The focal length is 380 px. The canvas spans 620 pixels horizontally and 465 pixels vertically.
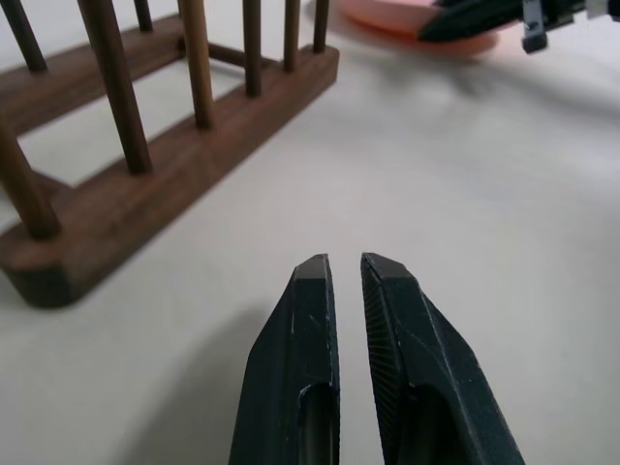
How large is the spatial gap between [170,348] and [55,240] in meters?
0.046

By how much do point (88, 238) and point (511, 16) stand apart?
0.906 feet

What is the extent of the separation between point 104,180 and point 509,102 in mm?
236

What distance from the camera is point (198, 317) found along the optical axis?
11.5 cm

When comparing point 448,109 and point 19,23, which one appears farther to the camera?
point 448,109

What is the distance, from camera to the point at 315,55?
0.730 feet

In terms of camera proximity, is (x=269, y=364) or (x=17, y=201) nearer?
(x=269, y=364)

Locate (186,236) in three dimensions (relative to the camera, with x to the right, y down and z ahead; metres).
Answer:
(-0.045, 0.001, 0.137)

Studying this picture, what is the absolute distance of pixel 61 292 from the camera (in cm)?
11.2

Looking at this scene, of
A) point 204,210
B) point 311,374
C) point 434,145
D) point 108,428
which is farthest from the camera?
point 434,145

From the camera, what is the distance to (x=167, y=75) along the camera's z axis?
0.757 ft

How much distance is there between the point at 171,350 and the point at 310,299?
5.5 cm

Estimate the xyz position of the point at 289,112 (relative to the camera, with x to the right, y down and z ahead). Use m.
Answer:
(-0.012, -0.064, 0.203)

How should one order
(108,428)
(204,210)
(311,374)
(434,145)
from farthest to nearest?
(434,145) > (204,210) > (108,428) > (311,374)

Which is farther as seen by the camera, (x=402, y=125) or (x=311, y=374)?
(x=402, y=125)

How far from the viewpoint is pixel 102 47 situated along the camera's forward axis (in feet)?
0.349

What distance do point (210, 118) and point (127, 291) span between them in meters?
0.078

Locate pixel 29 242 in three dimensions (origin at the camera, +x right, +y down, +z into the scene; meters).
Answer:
(-0.081, 0.002, 0.108)

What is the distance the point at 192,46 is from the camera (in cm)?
13.6

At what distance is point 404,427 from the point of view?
62 mm

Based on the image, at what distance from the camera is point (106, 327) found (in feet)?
0.360

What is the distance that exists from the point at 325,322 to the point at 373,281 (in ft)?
0.059

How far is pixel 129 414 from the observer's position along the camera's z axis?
94 millimetres
